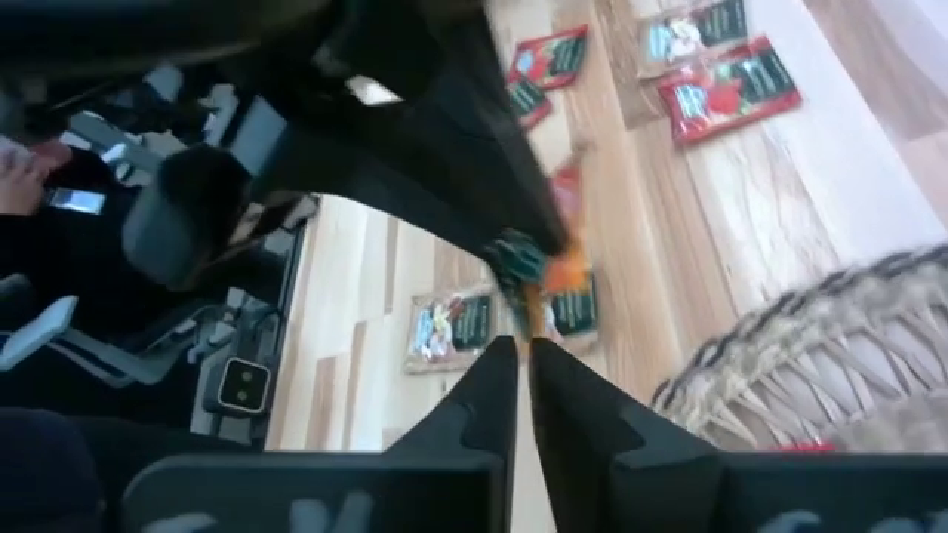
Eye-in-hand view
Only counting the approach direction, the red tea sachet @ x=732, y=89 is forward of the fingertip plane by 250mm.
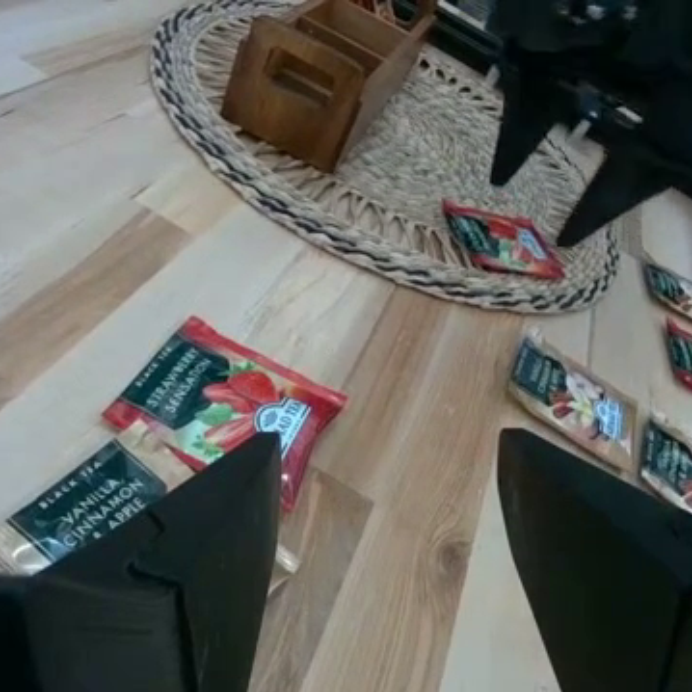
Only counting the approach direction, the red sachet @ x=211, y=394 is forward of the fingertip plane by 131mm.
